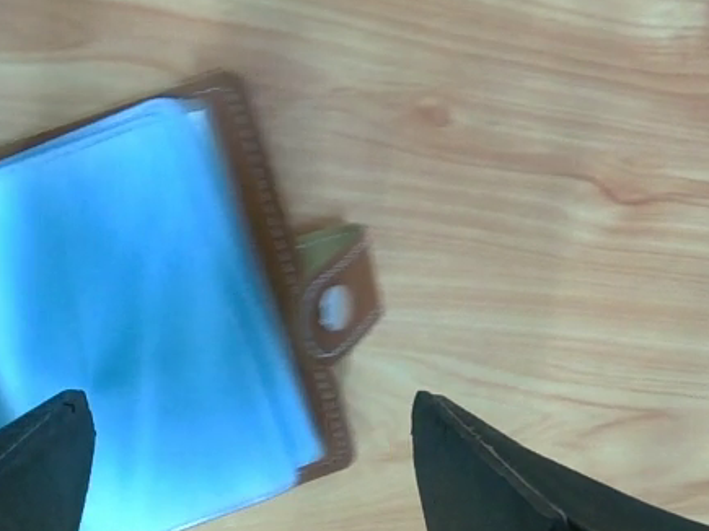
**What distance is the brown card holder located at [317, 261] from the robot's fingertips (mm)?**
47 mm

